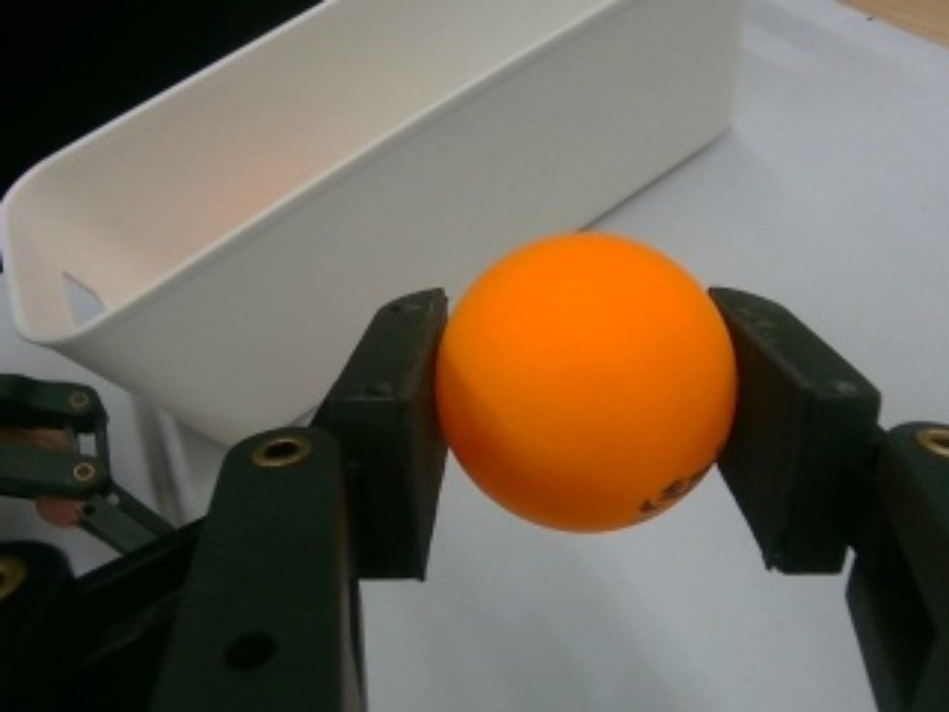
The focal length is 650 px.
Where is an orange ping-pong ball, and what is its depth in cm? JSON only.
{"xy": [585, 381], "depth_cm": 8.1}
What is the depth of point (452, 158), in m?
0.214
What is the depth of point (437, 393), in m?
0.091
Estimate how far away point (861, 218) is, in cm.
26.0
